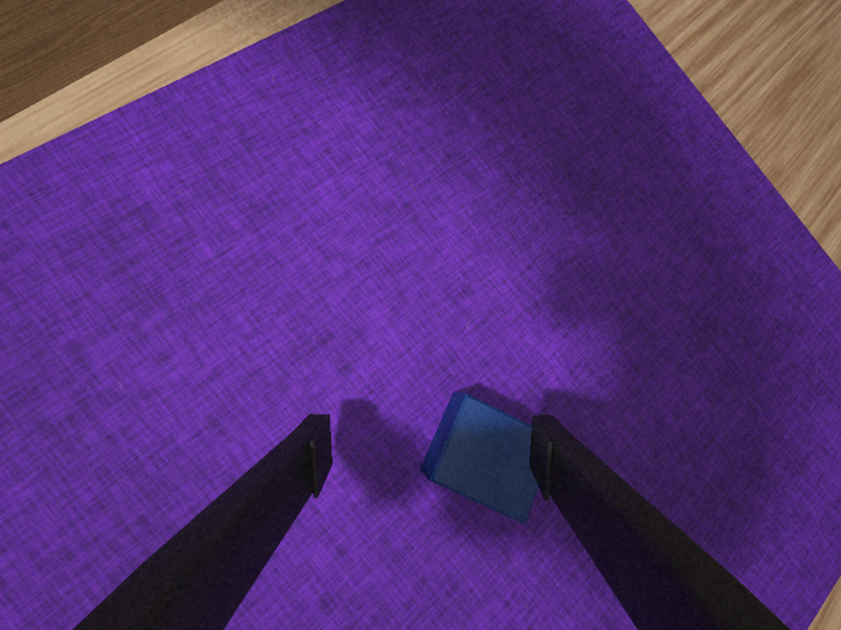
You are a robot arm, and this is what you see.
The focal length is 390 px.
Align with the block located at x=482, y=457: left or right?
Answer: Right
How far do the fingertips need to slide left or right to match up with the spot at x=251, y=113, in centimetres?
Answer: Left: 9 centimetres
Compute the x-y correction (gripper frame, no approach) needed to point the gripper at the spot at x=304, y=66. [centimetres]
Answer: Left: 7 centimetres, up: 17 centimetres
Tell me the sideways offset of the spot at x=823, y=439 relative to the end effector. [centimetres]
Answer: Right: 24 centimetres
Forward distance along the tool axis, fingertips to the spot at x=823, y=439, in centimetres?
Answer: 8 centimetres
Which way in the onboard image, up or down, gets the tool pointing at the block located at x=482, y=457?
Answer: Down
Along the approach vector, what's the offset from the TCP to the spot at x=251, y=113, in centimetres?
Answer: 6 centimetres
